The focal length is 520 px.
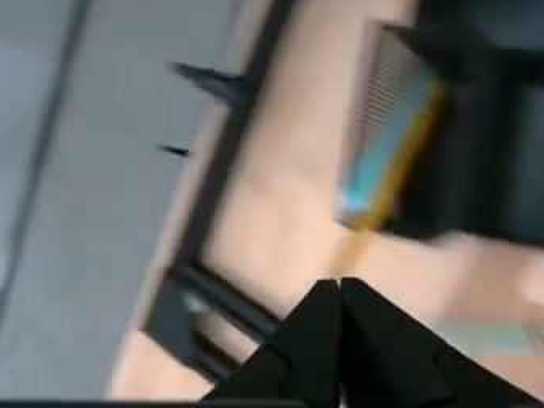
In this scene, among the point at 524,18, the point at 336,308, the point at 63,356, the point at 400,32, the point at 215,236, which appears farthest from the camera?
the point at 63,356

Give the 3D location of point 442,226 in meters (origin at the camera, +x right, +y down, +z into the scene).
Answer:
(0.093, 0.012, 0.277)

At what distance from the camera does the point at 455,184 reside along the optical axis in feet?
0.938

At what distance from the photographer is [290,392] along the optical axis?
6.1 cm

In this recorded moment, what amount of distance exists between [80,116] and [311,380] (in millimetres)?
1908

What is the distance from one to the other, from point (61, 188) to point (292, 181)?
1.674 m

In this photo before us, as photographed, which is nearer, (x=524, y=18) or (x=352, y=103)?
(x=524, y=18)

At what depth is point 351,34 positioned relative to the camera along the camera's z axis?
1.198ft

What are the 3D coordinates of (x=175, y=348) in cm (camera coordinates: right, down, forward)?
(-7.8, 11.7, 42.2)

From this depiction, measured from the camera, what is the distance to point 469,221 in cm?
31.9

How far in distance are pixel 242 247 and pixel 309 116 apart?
0.383 ft

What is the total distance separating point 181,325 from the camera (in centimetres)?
42.0

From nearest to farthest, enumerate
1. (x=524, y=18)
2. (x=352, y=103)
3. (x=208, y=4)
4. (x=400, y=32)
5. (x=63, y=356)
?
(x=400, y=32) < (x=524, y=18) < (x=352, y=103) < (x=208, y=4) < (x=63, y=356)

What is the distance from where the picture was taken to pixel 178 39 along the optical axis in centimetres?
158.7

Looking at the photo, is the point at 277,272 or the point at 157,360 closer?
the point at 277,272

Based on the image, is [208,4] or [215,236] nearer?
[215,236]

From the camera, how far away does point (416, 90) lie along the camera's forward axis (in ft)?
0.906

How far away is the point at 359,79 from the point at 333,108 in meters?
0.027

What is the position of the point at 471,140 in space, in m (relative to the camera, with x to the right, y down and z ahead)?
(0.114, -0.036, 0.290)

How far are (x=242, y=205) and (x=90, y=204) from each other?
1.505 metres

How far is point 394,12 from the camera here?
1.143 feet

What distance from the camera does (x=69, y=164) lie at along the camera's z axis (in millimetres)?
1854

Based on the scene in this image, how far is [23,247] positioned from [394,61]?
2.024 meters
